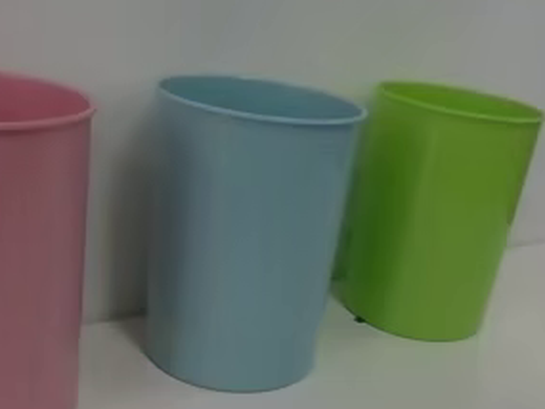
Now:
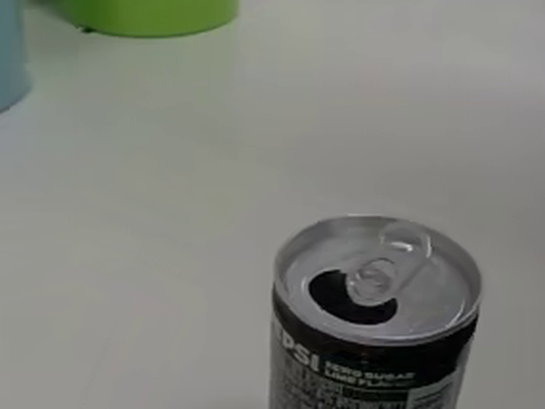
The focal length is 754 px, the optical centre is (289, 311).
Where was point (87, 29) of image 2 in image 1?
[358, 318]
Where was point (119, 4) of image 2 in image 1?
[392, 307]
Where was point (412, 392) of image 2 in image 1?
out of view
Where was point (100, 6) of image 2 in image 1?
[376, 304]
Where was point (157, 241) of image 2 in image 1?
out of view
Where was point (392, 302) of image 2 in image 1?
out of view
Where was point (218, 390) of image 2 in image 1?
out of view
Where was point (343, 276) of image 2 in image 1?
out of view
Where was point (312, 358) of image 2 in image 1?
out of view
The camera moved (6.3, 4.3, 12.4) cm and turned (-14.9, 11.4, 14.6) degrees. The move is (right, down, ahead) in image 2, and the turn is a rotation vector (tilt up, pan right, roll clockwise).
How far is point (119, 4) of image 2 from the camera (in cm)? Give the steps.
Same point in image 1: (392, 307)
Lens distortion: small
Corrected for the turn = (392, 307) rotated by (14.9, -11.4, -14.6) degrees = (213, 101)
Parallax in y = 101 - 4 = 97 px
Pixels from centre = 101 - 311 = -210 px
Depth = (focal length × move down - pixels from centre × move ahead) / parallax = (754 × 4.3 - (-210) × 12.4) / 97 = (3242.2 - (-2604)) / 97 = 5846.2 / 97 = 60.3 cm
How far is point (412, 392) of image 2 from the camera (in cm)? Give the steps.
Same point in image 1: out of view, so can't triangulate
Depth ≈ 17.8 cm
